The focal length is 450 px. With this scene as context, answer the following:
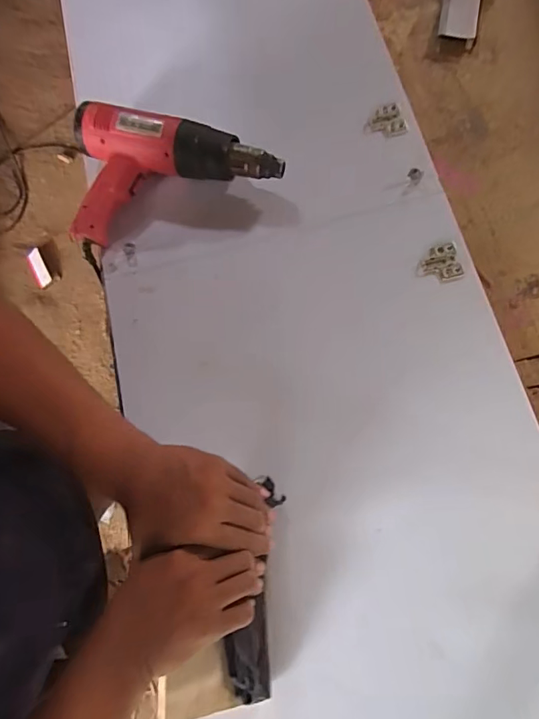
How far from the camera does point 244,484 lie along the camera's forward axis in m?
0.439

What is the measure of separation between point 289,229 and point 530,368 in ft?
1.155

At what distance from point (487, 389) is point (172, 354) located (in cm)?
39.5

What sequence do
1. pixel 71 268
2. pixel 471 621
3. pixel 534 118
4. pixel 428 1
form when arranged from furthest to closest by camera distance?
pixel 71 268, pixel 428 1, pixel 534 118, pixel 471 621

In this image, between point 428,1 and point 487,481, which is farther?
point 428,1

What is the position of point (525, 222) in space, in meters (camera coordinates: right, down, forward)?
(0.345, -0.182, 0.611)

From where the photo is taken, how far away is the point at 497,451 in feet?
1.699

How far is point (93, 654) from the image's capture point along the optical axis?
0.358 m

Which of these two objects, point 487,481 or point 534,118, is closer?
point 487,481

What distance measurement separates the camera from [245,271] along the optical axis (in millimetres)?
606

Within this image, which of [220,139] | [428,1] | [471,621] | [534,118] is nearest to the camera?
[471,621]

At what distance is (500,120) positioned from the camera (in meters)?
0.668

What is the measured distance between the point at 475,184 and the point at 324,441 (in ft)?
1.350

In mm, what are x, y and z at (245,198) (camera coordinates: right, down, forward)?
(-32, -217, 636)

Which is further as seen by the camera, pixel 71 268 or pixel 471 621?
pixel 71 268

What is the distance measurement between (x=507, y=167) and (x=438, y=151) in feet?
0.322

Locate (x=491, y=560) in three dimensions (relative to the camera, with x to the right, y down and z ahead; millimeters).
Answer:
(250, 227, 489)

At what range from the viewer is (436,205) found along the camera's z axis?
59.8 cm

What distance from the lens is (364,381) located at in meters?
0.579

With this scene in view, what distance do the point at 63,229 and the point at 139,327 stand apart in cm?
139.7

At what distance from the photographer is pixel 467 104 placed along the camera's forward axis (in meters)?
0.682

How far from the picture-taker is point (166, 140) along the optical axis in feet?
1.981
